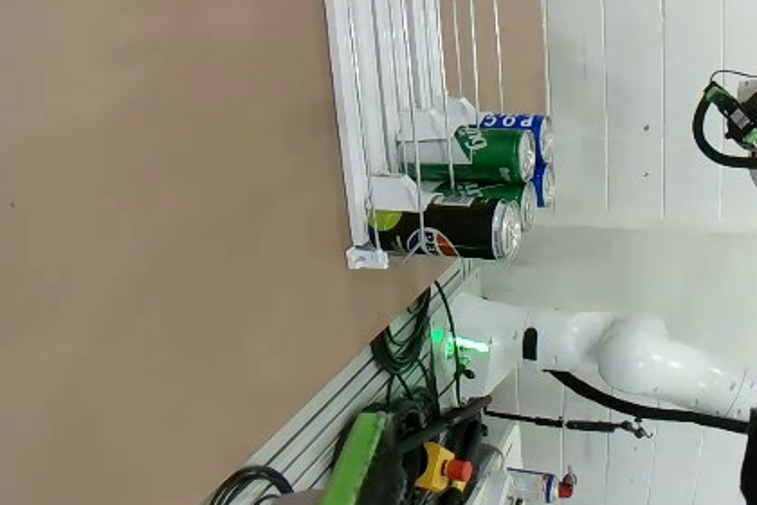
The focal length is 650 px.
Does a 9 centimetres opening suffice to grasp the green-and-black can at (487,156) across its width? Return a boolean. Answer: True
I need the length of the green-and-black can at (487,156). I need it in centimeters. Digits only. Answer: 13.4
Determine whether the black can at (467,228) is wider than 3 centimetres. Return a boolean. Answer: True
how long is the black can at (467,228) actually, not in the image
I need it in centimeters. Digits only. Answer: 13.7
